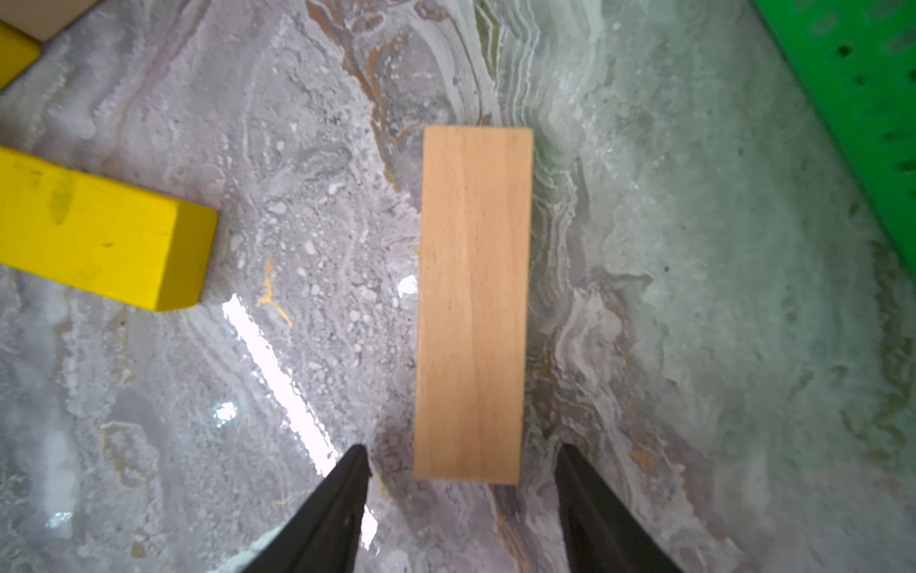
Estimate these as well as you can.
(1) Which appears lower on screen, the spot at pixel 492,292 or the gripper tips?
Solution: the gripper tips
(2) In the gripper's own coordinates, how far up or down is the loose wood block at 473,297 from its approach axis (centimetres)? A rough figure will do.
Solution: up 5 centimetres
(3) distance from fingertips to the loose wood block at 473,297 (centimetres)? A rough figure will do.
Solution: 5 centimetres
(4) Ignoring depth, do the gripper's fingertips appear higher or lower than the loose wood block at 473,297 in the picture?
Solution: lower
